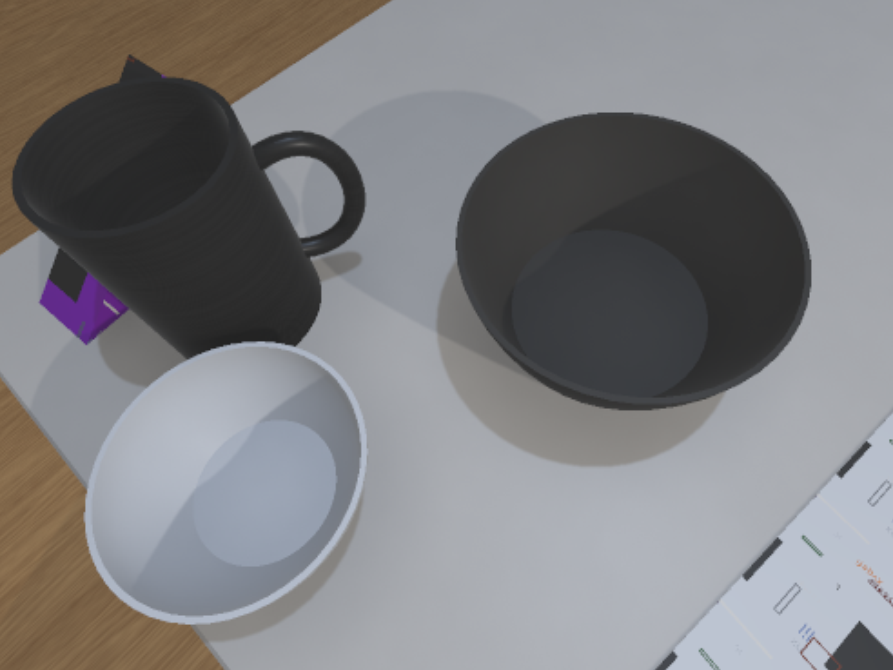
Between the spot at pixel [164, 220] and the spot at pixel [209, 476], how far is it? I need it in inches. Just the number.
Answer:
4.8
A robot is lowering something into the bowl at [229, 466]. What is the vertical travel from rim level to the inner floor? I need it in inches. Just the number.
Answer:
1.5
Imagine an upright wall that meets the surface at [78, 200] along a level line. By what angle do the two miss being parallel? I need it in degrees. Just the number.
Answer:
0
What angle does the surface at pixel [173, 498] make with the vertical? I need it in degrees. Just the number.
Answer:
34
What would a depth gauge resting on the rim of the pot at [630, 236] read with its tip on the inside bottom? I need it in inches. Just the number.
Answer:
2.5
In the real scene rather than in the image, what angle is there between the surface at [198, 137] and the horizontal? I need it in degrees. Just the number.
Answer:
90
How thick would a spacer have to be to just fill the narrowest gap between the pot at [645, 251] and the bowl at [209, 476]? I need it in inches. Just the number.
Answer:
2.3
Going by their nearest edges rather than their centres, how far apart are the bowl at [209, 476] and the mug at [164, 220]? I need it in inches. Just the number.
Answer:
0.3
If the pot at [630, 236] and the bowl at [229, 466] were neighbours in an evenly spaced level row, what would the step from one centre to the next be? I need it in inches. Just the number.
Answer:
7.0
